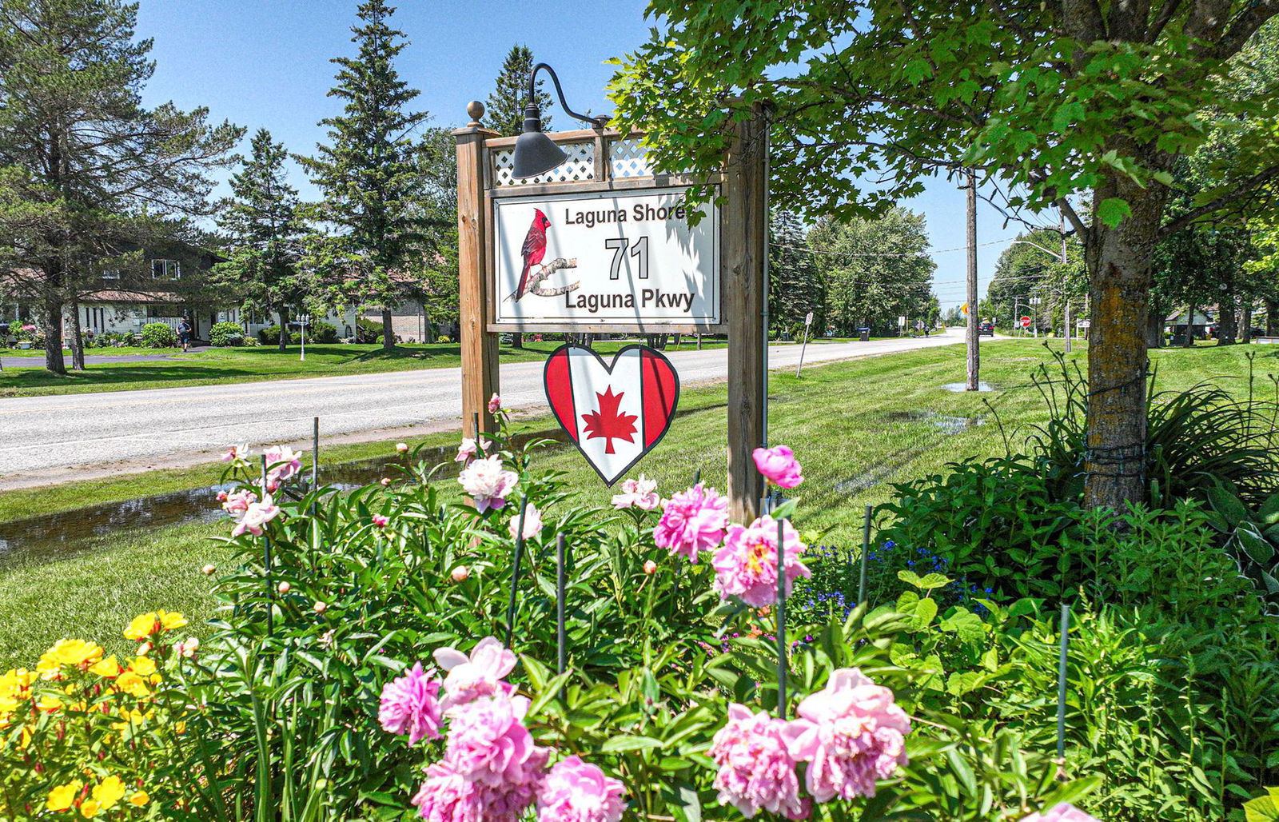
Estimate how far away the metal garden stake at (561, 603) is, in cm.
137.1
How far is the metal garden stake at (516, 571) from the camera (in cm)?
148.1
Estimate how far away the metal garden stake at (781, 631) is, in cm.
107.2
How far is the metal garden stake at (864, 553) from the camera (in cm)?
163.3
